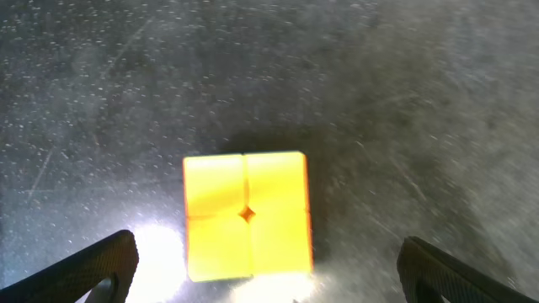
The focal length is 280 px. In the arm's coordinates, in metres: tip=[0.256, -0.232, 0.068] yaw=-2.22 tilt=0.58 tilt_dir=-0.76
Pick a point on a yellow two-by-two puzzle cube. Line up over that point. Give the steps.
Yellow two-by-two puzzle cube: at (247, 214)
Where the gripper would land: (266, 231)
Error right in the picture ≈ -0.008 m
Error up in the picture ≈ 0.006 m
Picture right, in the arm's axes = (cos(yaw), sin(yaw)) = (cos(-2.22), sin(-2.22)) = (-0.605, -0.797)
Picture up, in the arm's axes = (-sin(yaw), cos(yaw)) = (0.797, -0.605)
Move = error right * picture right + error up * picture up = -0.008 * (-0.605, -0.797) + 0.006 * (0.797, -0.605) = (0.010, 0.003) m
Goal = tip + move = (0.256, -0.232) + (0.010, 0.003) = (0.266, -0.229) m
Length of the move = sqrt(0.010^2 + 0.003^2) = 0.010 m
Already lined up (within 0.02 m)? 0.010 < 0.02, so yes
